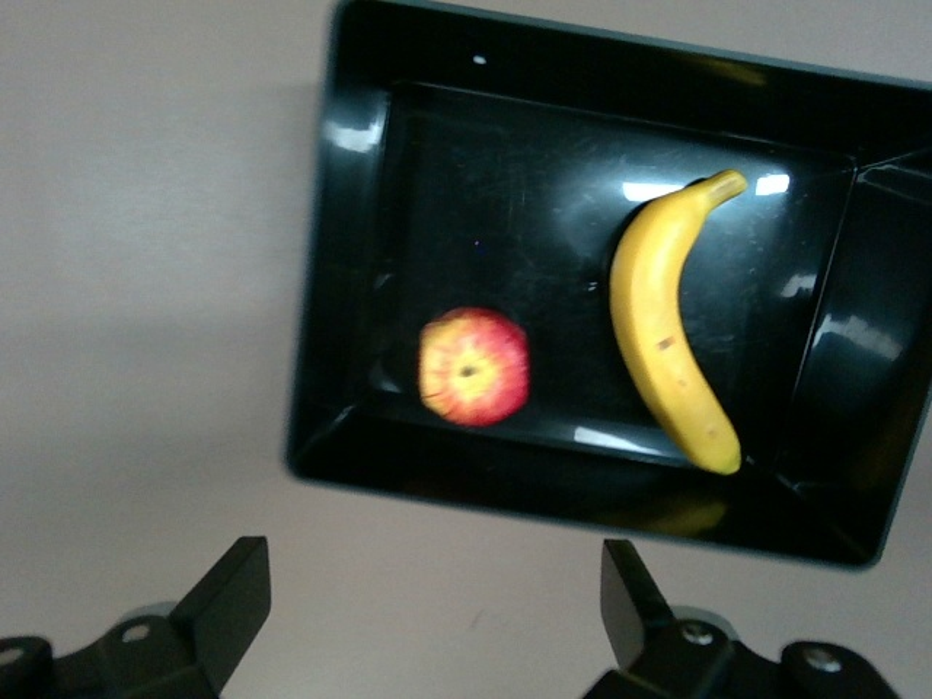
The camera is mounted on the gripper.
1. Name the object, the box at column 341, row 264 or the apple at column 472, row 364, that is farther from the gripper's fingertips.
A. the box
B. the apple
A
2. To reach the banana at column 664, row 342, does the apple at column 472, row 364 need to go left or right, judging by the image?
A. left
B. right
B
